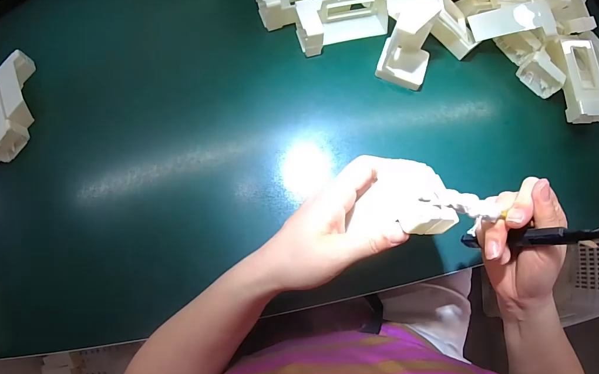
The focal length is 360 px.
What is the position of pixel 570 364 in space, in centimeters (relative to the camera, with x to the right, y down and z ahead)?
(26.5, 16.5, 24.6)

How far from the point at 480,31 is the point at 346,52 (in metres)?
0.168

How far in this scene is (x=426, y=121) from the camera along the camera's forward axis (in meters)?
0.392

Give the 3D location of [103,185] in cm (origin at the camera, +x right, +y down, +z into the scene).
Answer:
(-23.3, -1.0, 38.5)

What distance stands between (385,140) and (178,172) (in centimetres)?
22.9

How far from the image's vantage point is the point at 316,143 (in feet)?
1.266

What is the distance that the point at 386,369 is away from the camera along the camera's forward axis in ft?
0.817

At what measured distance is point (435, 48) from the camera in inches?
16.17

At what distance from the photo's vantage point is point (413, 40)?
383 mm

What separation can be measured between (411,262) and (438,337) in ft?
0.580

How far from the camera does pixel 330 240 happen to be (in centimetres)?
24.7

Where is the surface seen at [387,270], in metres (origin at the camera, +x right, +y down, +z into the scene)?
(0.091, 0.086, 0.360)

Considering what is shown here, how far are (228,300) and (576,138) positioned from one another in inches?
18.74

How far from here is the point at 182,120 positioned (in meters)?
0.392

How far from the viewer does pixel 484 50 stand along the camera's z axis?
411 mm

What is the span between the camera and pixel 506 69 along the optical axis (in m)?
0.404
